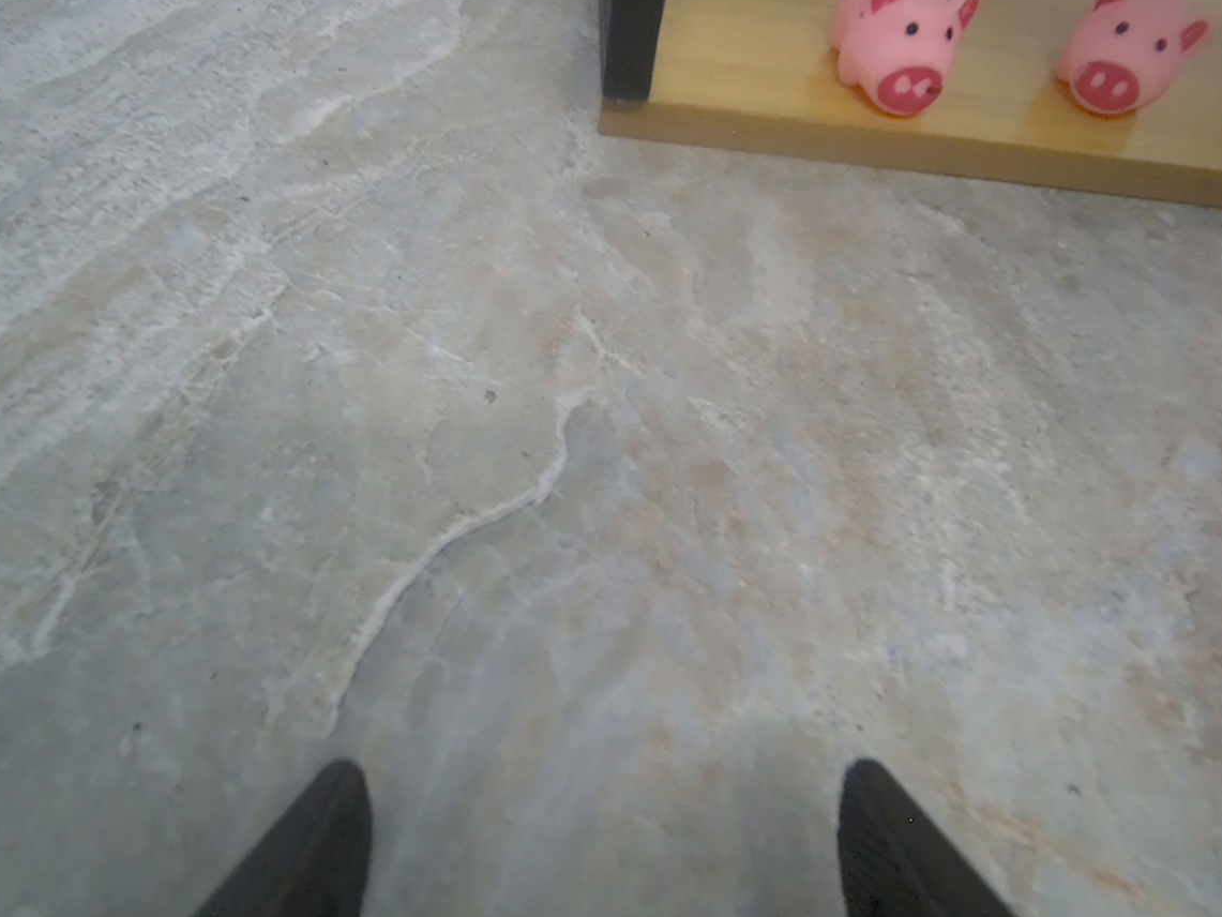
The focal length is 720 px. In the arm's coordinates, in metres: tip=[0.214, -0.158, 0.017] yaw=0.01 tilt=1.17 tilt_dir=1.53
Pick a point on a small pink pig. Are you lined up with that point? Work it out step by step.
Small pink pig: pixel (895, 29)
Spot straight below the gripper: (589, 823)
Gap right in the image ≈ 0.077 m
Gap up in the image ≈ 0.169 m
Image right, in the arm's axes = (cos(yaw), sin(yaw)) = (cos(0.01), sin(0.01)) = (1.000, 0.010)
Image up, in the arm's axes = (-sin(yaw), cos(yaw)) = (-0.010, 1.000)
Move = gap right × image right + gap up × image up = 0.077 × (1.000, 0.010) + 0.169 × (-0.010, 1.000) = (0.075, 0.170) m
Target = tip + move = (0.214, -0.158) + (0.075, 0.170) = (0.289, 0.012) m
Distance to move = √(0.075² + 0.170²) = 0.186 m
Lined up (within 0.02 m)? 0.186 ≥ 0.02, so no
